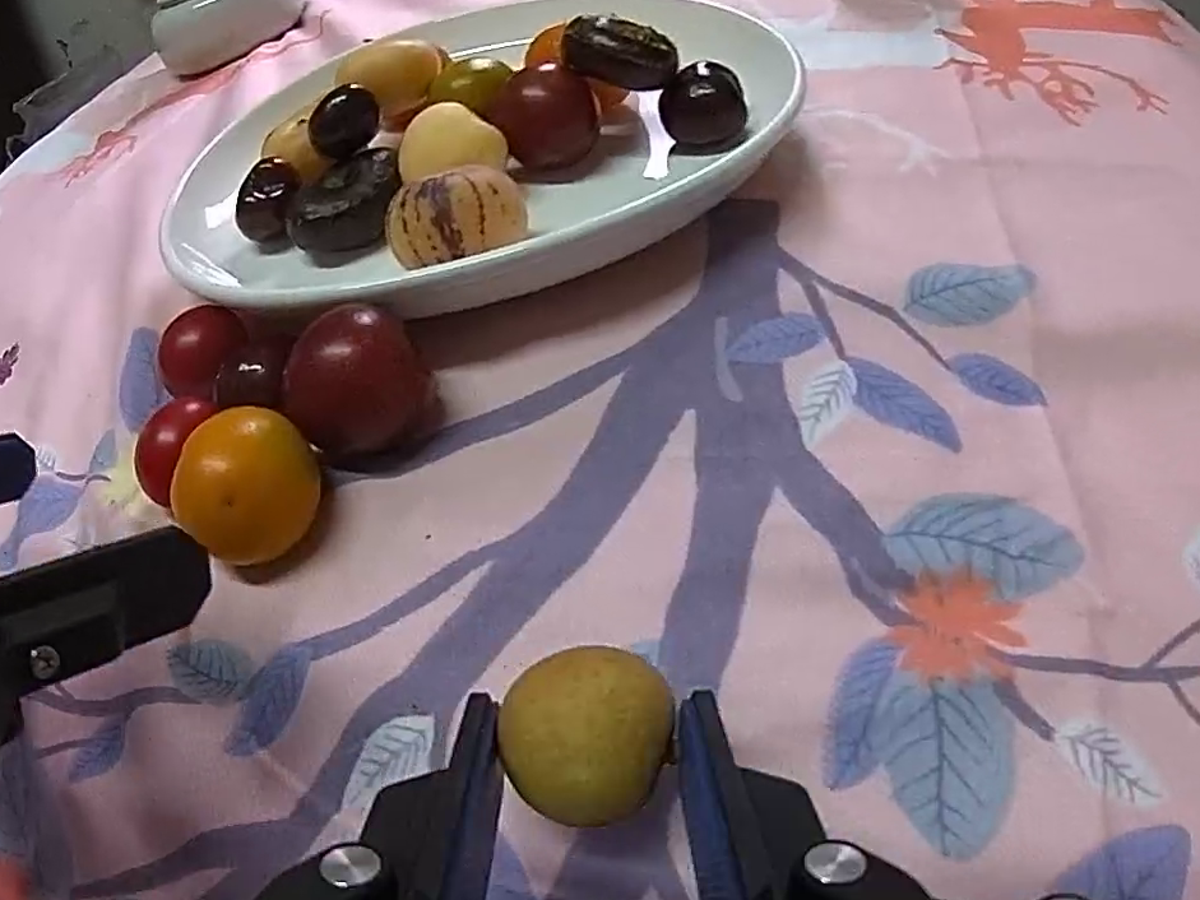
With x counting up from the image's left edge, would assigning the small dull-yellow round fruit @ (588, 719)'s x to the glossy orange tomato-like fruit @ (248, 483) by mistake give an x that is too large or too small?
Too large.
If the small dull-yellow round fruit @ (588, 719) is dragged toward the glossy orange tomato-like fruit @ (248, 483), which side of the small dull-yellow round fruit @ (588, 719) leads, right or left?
Left.
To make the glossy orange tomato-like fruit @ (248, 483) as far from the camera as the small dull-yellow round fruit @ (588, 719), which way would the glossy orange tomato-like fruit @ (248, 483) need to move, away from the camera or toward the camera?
Toward the camera.
